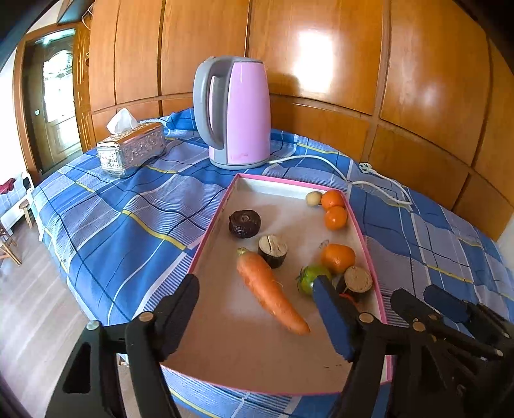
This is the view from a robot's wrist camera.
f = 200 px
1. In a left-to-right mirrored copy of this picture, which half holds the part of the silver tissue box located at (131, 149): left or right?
right
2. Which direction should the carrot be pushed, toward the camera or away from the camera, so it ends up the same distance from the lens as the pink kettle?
away from the camera
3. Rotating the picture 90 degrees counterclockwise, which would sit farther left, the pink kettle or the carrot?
the pink kettle
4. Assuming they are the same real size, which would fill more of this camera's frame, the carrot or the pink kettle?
the carrot
